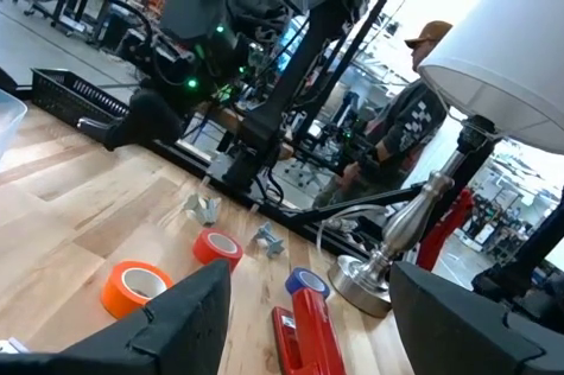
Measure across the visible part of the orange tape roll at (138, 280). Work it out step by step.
Actual size ≈ 6.0 cm
Edges: (102, 304), (156, 267)
Apparent size = √((156 - 102)² + (304 - 267)²) = 65 px
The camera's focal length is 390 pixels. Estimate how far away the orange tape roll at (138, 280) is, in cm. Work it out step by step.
Distance from the camera = focal length × actual size / apparent size = 390 × 6.0 / 65 = 36.0 cm
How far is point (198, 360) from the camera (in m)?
0.078
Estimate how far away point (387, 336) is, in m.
0.616
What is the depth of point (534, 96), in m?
0.434
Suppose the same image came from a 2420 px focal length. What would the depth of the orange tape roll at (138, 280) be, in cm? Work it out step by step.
Distance from the camera = focal length × actual size / apparent size = 2420 × 6.0 / 65 = 223.4 cm
